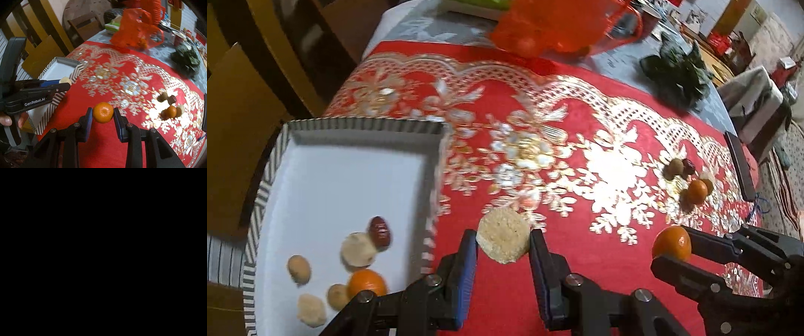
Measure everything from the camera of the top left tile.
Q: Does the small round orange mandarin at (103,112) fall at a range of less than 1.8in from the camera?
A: No.
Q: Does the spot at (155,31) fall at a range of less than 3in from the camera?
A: No.
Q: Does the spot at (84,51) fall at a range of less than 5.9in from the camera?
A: No.
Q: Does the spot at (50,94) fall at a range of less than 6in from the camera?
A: Yes.
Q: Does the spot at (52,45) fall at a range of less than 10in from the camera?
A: No.
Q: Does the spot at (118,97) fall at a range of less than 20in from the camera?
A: Yes.
